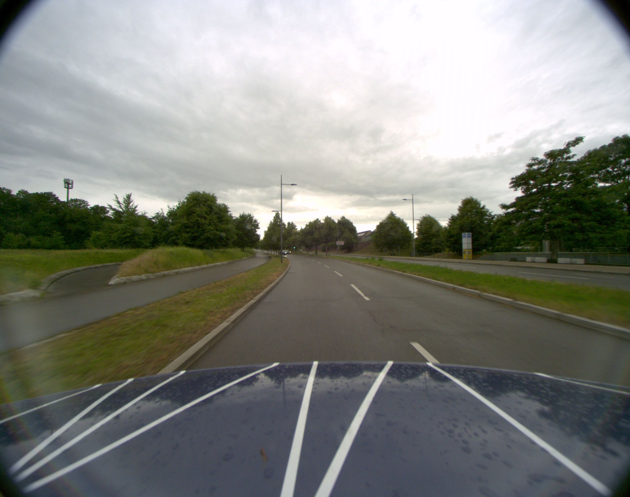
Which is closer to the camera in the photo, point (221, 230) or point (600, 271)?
point (600, 271)

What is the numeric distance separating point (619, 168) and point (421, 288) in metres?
42.5

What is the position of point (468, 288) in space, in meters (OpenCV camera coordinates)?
(5.27, 1.29, 7.69)

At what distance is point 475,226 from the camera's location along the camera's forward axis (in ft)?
100

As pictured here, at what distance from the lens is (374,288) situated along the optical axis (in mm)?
8992

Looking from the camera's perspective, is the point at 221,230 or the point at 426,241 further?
the point at 426,241

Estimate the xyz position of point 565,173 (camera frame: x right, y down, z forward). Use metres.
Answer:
(21.69, -6.71, 19.27)

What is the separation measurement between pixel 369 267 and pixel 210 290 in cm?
1266

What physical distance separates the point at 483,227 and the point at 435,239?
491 inches

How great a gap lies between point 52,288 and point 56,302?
4387 millimetres

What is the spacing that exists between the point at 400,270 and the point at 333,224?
29.2 meters

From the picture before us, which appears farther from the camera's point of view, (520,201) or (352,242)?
(352,242)

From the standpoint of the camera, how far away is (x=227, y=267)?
60.9 ft

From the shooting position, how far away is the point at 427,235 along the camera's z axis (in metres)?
45.5

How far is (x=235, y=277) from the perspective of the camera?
12.3 metres

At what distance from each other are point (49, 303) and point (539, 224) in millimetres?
31061

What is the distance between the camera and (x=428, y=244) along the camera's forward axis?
4474 centimetres

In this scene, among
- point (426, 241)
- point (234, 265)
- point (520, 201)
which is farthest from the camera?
point (426, 241)

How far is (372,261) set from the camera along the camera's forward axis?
22.1 meters

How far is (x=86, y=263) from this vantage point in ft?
59.3

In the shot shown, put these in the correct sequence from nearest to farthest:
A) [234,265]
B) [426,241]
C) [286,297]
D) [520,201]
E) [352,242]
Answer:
[286,297]
[234,265]
[520,201]
[426,241]
[352,242]

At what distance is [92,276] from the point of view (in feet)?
44.4

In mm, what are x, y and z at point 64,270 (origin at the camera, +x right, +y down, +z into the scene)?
(-15695, 1218, 13794)
